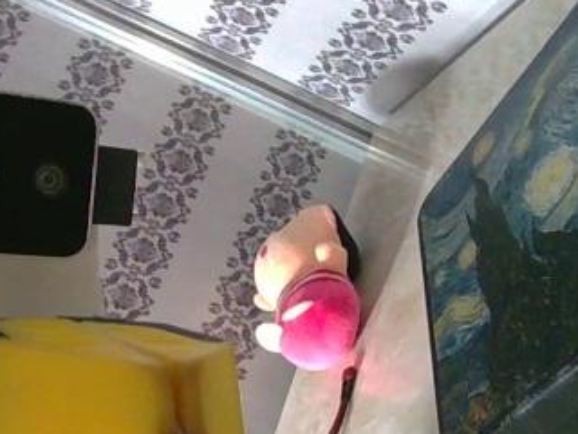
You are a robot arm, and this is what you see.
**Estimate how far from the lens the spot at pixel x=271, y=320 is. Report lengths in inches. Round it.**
Its depth is about 34 in.

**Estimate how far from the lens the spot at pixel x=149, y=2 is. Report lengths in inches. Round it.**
Its depth is about 33 in.

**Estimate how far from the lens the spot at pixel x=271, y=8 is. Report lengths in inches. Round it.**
Its depth is about 31 in.

